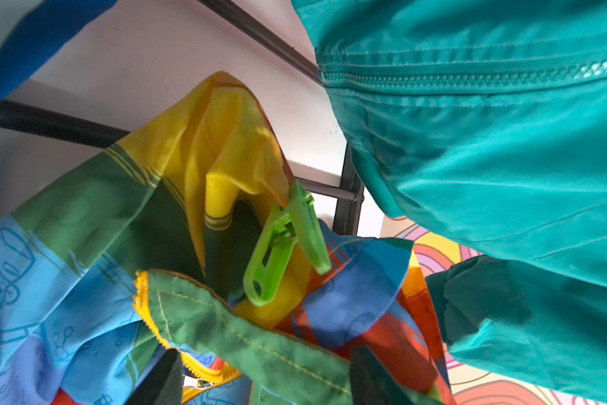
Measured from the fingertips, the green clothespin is 4.8 centimeters away.
